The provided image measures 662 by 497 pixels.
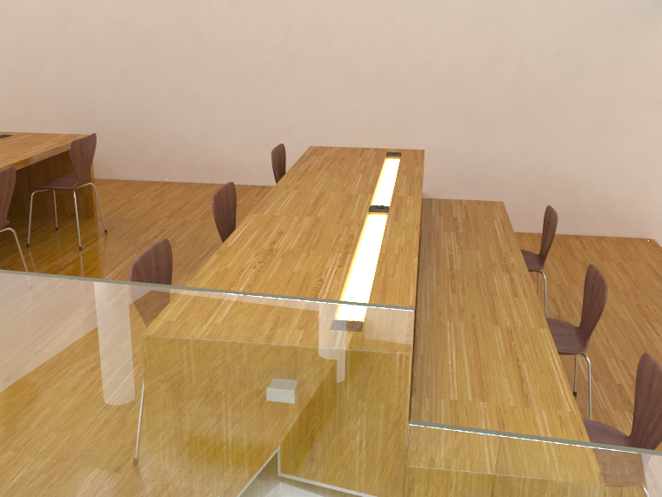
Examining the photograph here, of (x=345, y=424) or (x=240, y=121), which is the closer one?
(x=345, y=424)

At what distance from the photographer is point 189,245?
16.5 feet

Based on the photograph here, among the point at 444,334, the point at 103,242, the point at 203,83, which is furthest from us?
the point at 203,83

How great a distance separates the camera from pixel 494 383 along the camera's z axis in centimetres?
259

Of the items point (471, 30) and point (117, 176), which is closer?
point (471, 30)

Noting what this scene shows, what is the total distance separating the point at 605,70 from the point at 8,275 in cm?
526

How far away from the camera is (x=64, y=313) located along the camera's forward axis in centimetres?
213

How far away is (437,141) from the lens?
6473 millimetres

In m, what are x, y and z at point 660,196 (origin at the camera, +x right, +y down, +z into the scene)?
(2.68, -0.42, 6.38)

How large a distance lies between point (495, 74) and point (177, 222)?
2.80m

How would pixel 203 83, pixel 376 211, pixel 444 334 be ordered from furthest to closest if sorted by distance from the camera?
pixel 203 83 → pixel 376 211 → pixel 444 334

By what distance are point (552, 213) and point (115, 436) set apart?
3.08m

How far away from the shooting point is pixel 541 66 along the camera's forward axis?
620cm

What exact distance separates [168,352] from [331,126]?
4663 mm

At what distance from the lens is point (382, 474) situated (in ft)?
6.79

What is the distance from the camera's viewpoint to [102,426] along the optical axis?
7.26 feet

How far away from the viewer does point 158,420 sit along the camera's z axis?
2.17m

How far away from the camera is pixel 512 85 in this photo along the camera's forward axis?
627 cm

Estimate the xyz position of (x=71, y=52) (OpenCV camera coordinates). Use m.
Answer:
(-2.25, -1.70, 6.64)

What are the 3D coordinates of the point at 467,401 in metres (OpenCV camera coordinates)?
(0.43, 0.49, 2.47)

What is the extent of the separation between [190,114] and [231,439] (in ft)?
16.2

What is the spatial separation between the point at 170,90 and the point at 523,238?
324 centimetres

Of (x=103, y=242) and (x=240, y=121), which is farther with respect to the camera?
(x=240, y=121)
